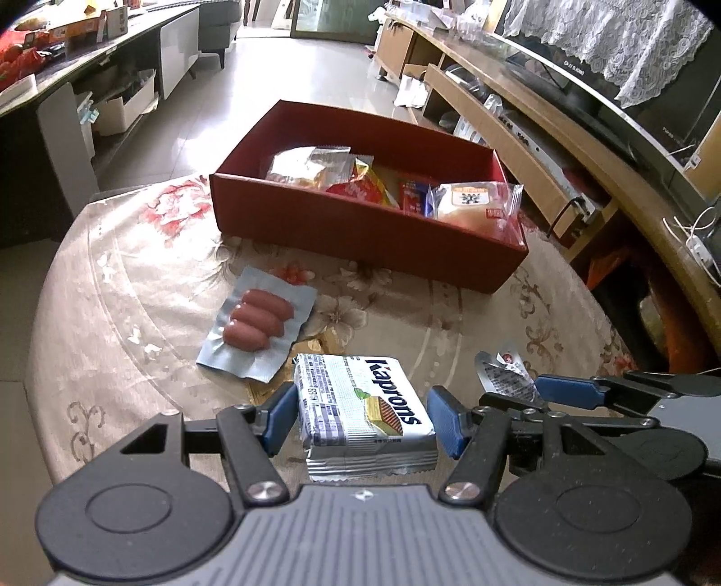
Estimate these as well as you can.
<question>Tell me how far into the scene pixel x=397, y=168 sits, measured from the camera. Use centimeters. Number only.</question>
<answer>39.6</answer>
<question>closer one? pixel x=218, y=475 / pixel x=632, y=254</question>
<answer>pixel x=218, y=475</answer>
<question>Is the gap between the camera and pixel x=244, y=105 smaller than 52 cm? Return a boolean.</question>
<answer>False</answer>
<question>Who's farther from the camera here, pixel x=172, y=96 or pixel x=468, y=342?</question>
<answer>pixel x=172, y=96</answer>
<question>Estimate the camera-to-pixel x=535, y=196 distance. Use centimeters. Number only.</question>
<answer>48.1</answer>
